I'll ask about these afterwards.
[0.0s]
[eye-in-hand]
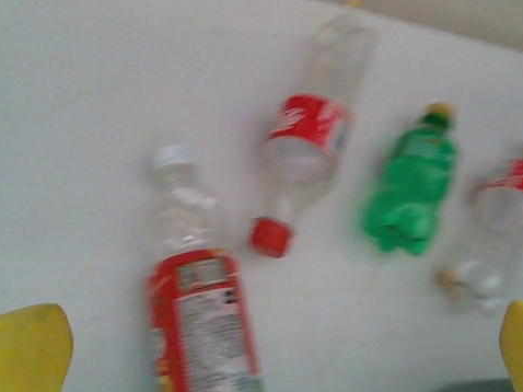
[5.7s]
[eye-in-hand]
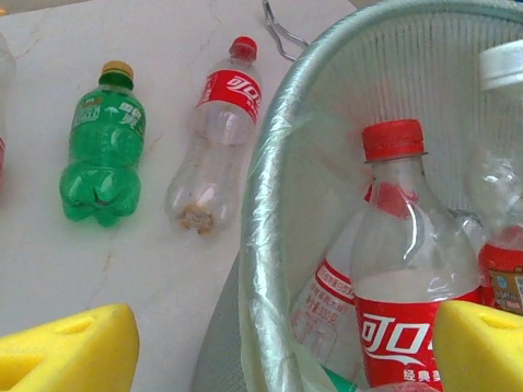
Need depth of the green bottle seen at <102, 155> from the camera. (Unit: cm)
34.0 centimeters.
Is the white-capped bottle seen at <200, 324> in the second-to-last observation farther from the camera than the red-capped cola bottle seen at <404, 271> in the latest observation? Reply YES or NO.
YES.
